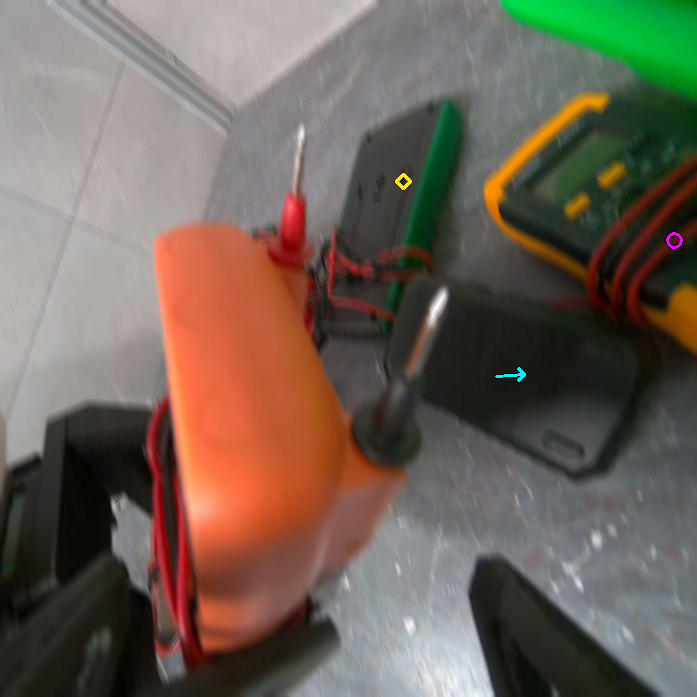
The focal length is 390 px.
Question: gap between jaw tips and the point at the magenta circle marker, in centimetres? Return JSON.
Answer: {"estimate_cm": 16.3}

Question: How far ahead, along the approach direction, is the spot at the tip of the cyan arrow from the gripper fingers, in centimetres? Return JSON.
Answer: {"estimate_cm": 9.1}

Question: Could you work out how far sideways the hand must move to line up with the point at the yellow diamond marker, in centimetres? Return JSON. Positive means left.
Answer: {"left_cm": -6.7}

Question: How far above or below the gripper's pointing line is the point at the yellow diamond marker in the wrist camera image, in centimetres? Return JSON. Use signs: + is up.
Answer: {"up_cm": 6.3}

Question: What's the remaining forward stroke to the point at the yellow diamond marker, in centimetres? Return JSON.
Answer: {"estimate_cm": 23.8}

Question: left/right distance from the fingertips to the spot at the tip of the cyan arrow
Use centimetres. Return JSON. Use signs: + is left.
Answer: {"left_cm": -9.7}

